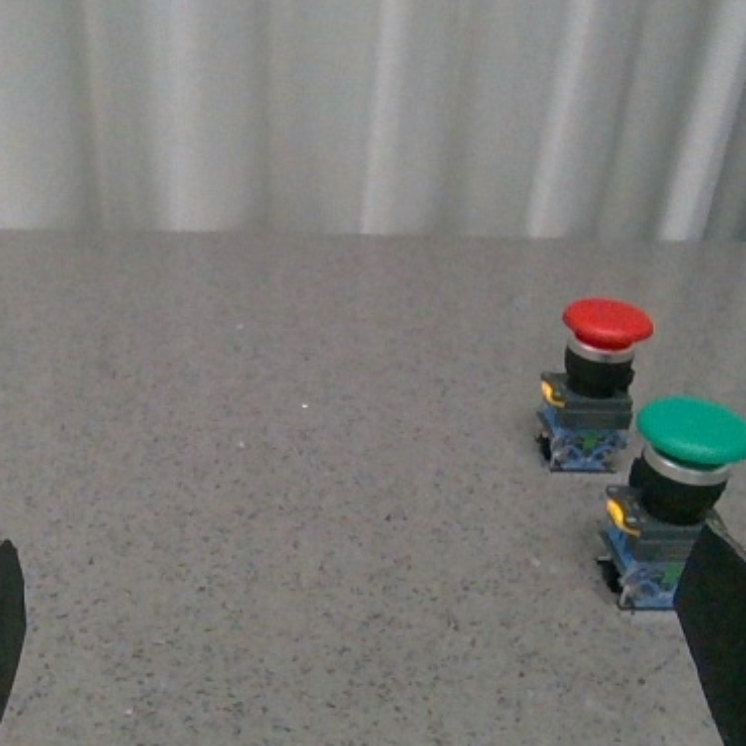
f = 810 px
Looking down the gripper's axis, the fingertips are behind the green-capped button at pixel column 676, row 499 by 14.5 centimeters.
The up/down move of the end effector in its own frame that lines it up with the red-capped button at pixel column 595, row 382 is 10.8 centimeters down.
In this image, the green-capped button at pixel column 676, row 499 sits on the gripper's right.
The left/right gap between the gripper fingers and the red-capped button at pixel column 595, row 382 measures 14.0 centimeters to the right.
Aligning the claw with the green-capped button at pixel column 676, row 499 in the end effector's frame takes 13.4 centimeters to the right and 10.2 centimeters down.
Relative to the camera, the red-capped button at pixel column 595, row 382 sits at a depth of 36.1 centimeters.
